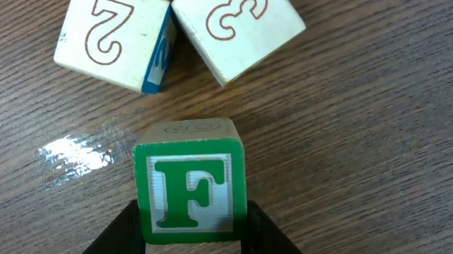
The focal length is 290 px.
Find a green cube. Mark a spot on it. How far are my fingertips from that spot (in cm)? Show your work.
Where the fingertips would meet: pixel (193, 214), depth ≈ 9.5 cm
Green cube: pixel (188, 152), depth ≈ 7.8 cm
Ahead = object depth − fingertip depth = 7.8 − 9.5 = -1.7 cm
Right of the fingertips ≈ -0.1 cm
Down from the fingertips ≈ -2.3 cm
Straight-line distance = √(ahead² + right² + down²) = √((-1.7)² + (-0.1)² + (-2.3)²) = 2.9 cm
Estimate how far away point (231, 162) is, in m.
0.078
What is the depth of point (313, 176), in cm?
11.6
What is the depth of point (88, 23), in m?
0.090
